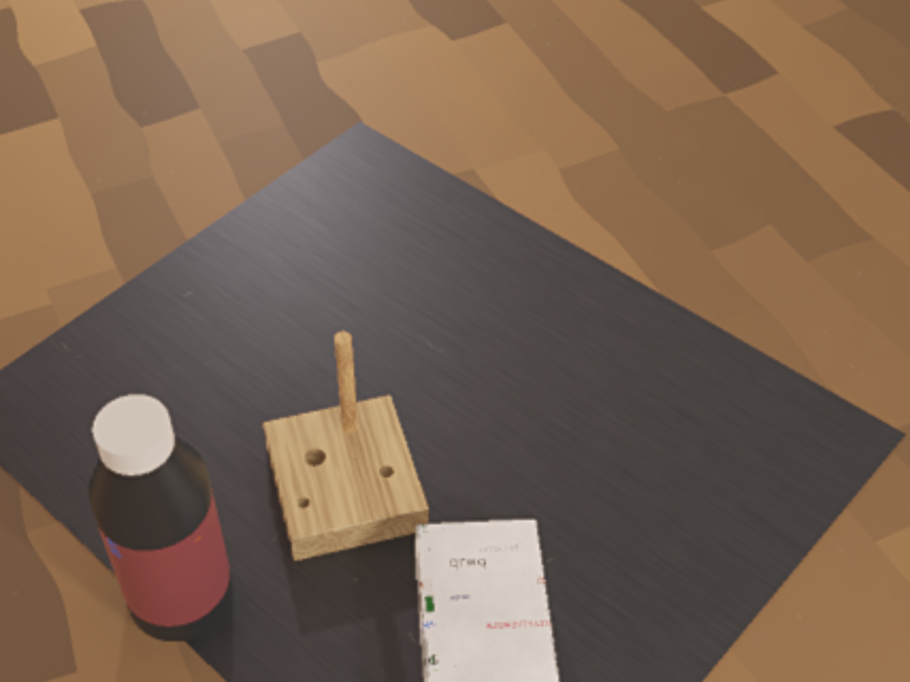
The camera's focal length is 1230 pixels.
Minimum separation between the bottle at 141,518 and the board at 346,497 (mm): 31 mm
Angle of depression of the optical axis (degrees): 49 deg
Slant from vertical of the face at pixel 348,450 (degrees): 90 deg
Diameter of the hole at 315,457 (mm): 11 mm
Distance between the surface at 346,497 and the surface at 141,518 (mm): 127 mm
